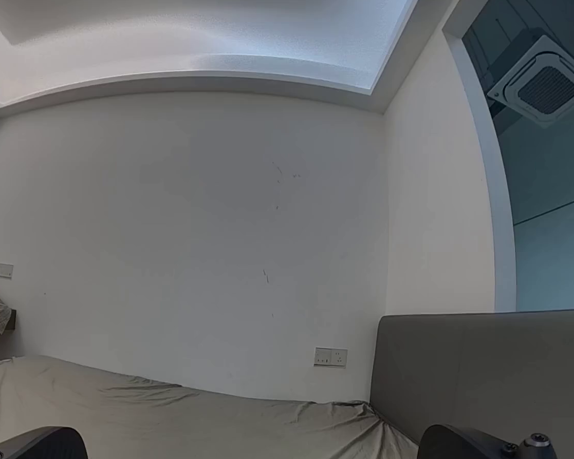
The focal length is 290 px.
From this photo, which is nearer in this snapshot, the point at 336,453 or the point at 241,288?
the point at 336,453

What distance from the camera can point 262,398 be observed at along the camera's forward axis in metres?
1.33

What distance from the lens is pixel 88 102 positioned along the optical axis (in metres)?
1.79

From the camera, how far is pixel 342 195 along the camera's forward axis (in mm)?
1718

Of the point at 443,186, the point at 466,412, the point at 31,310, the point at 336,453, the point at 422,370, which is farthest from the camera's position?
the point at 31,310

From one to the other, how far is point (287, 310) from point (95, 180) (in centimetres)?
144.5

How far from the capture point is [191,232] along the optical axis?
1.56m

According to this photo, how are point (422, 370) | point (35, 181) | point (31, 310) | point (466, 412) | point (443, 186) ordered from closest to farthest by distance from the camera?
point (466, 412), point (422, 370), point (443, 186), point (31, 310), point (35, 181)

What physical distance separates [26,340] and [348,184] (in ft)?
7.45

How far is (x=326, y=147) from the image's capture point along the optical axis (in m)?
1.81

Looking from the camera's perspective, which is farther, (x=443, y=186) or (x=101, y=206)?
(x=101, y=206)

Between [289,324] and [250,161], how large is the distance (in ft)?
3.17

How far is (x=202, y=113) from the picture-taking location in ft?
5.94

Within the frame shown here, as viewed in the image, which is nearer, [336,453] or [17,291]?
[336,453]

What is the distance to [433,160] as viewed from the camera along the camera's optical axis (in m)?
1.26

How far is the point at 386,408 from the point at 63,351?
5.965 ft

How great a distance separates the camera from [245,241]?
1575 mm

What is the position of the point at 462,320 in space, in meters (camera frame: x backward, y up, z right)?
(-0.802, -0.263, 0.572)

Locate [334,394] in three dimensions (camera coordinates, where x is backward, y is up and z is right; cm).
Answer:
(-138.0, -87.0, 27.7)

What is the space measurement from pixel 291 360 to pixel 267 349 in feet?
0.46

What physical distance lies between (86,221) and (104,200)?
0.17m

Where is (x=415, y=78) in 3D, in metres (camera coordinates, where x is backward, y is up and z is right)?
(-1.452, 0.882, 0.735)

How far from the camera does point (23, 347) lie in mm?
1228
